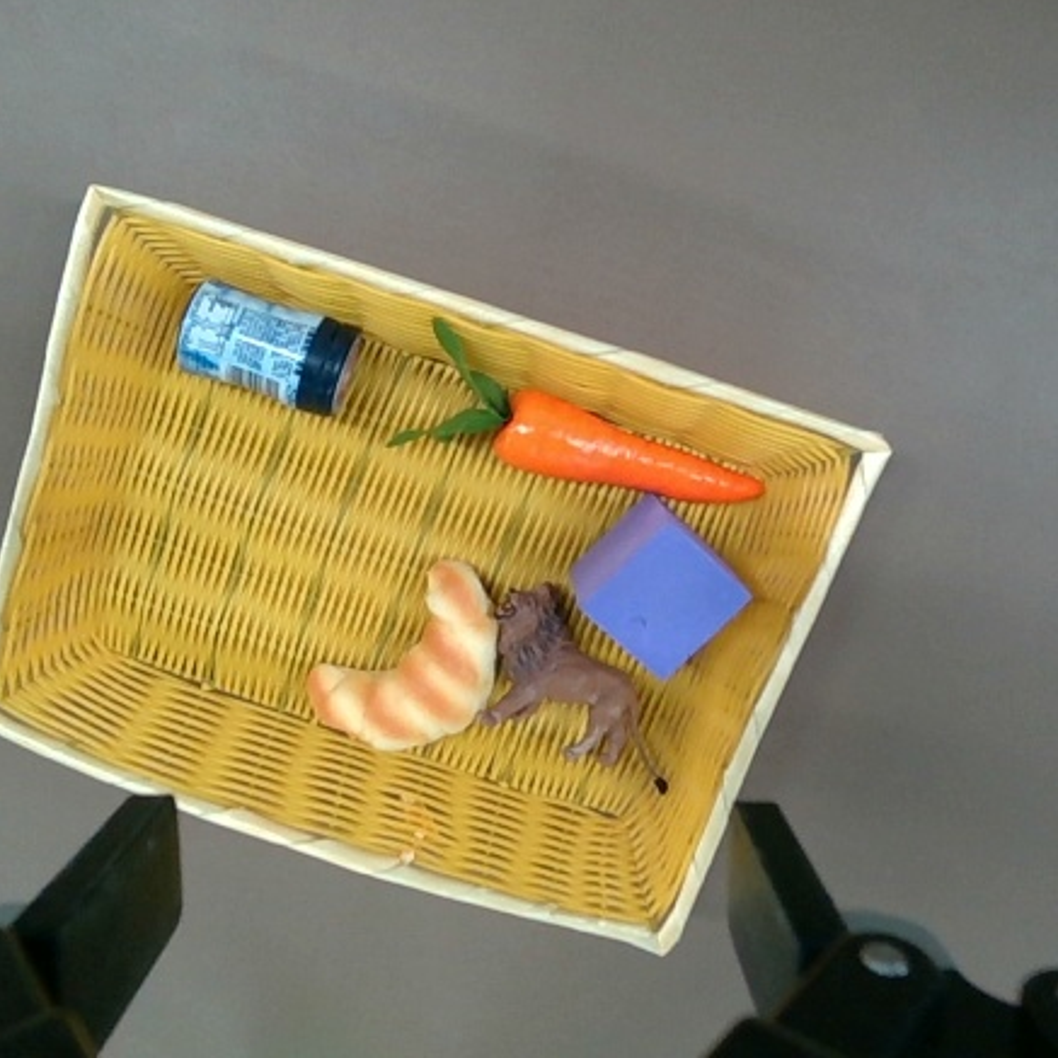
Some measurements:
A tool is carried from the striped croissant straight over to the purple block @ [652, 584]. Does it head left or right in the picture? Right.
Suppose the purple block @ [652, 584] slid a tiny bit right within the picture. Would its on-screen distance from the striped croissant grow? Yes.
